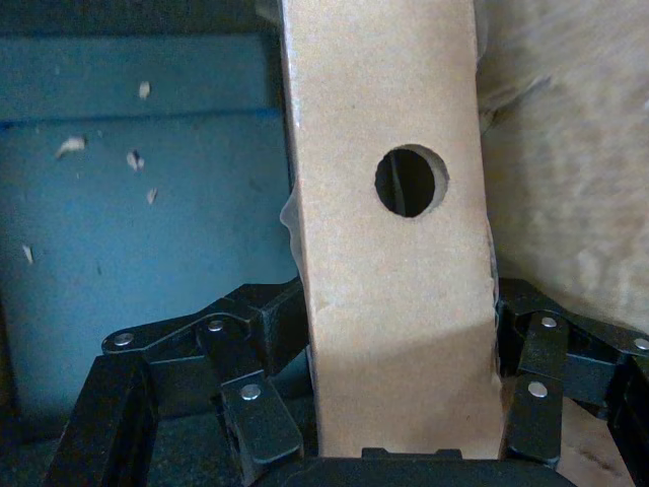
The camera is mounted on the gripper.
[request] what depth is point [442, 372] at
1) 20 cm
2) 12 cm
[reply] 2)
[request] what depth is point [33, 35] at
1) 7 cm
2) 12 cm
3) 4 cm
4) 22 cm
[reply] 4)
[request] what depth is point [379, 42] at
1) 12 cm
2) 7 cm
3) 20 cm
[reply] 1)
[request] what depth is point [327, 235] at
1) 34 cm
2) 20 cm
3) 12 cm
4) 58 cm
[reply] 3)
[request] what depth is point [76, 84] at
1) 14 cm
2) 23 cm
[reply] 2)
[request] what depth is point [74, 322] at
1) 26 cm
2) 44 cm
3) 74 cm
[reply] 1)
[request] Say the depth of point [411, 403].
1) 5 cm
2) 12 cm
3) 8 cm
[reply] 2)
